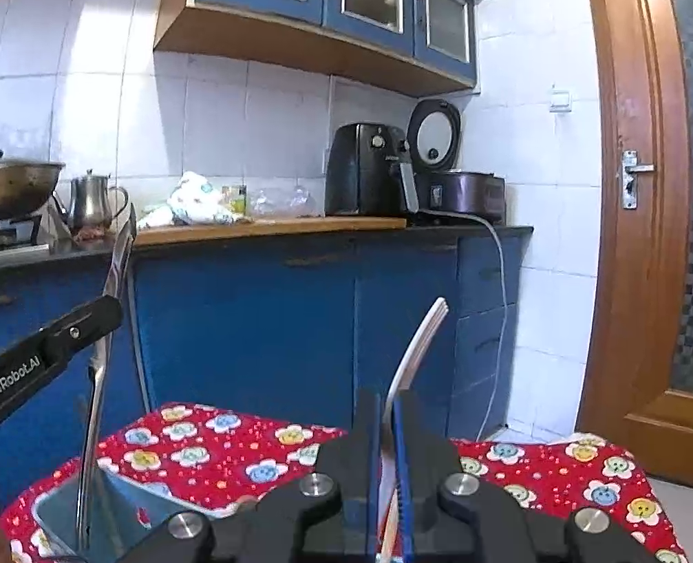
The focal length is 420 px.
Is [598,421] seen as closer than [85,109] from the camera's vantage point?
No

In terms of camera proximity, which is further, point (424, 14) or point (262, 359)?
point (424, 14)

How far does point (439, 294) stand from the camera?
43.66 inches

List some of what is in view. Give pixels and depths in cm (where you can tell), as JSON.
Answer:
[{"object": "white plastic fork", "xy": [416, 348]}, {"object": "knife", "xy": [96, 403], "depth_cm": 19.2}]

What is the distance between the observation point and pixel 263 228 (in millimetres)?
720

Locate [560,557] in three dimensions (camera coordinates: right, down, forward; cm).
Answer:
(3.8, 5.0, 5.7)

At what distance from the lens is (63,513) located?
0.542ft

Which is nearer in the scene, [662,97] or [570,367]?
[662,97]

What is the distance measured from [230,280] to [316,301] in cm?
19.8

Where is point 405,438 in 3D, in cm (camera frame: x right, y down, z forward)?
(1.4, 3.8, 9.5)

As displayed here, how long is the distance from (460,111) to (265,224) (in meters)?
1.137

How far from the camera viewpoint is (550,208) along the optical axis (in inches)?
51.09

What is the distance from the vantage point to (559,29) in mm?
1147

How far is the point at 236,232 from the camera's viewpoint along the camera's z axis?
0.685 m

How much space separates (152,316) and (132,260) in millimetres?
97

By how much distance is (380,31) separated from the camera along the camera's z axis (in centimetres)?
110.0

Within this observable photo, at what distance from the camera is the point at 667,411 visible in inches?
38.86

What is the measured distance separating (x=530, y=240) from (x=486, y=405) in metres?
0.604
